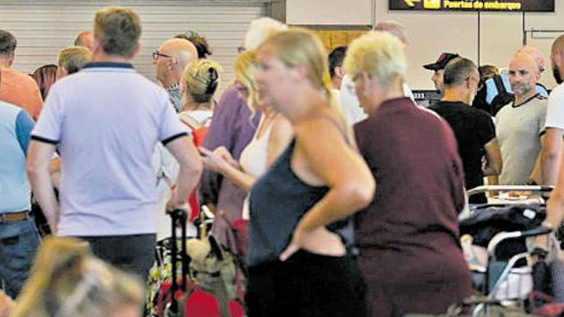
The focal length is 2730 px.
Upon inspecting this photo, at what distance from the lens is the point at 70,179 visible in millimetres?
10474

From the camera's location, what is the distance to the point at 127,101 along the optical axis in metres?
10.5

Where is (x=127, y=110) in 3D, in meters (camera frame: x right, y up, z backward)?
(-0.59, 0.19, -10.45)

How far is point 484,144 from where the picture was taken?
14.4m

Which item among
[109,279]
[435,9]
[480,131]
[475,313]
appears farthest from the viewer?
[435,9]

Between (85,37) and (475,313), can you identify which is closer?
(475,313)

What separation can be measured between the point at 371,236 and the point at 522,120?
6186 mm

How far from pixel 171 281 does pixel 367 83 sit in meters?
2.69

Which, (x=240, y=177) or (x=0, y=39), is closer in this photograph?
(x=240, y=177)

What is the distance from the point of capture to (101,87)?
410 inches

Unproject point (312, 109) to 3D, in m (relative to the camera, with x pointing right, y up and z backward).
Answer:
(0.09, 0.15, -8.17)

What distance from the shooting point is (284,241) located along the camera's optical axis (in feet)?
27.0

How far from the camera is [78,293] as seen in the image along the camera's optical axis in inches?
212

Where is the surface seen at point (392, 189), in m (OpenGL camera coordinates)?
(0.38, -0.10, -9.26)

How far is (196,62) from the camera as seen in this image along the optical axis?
12783mm

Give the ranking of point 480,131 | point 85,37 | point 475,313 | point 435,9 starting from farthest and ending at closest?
point 435,9
point 85,37
point 480,131
point 475,313

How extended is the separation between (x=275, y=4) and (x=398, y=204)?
709 inches

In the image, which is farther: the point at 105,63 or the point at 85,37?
the point at 85,37

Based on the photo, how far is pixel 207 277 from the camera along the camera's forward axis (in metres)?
11.0

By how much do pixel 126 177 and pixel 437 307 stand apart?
166 centimetres

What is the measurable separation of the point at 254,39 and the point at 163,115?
0.46 m

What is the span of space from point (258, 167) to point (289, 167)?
67.4 inches

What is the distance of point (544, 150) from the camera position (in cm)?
1387
